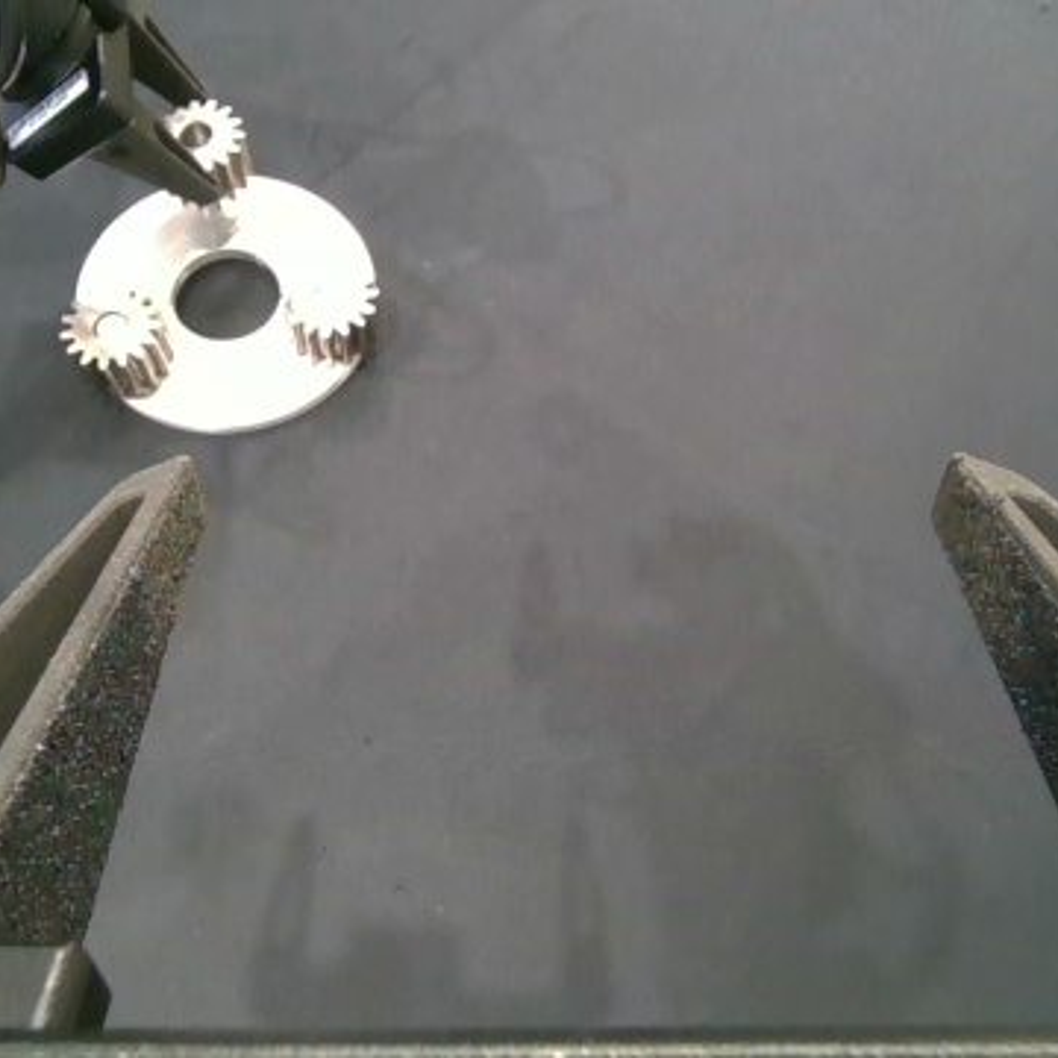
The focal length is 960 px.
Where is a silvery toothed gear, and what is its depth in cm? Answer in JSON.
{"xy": [333, 310], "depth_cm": 42.8}
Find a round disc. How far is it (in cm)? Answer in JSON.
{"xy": [248, 383], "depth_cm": 43.1}
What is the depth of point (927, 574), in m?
0.422
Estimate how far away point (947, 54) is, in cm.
53.5
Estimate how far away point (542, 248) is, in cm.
47.4
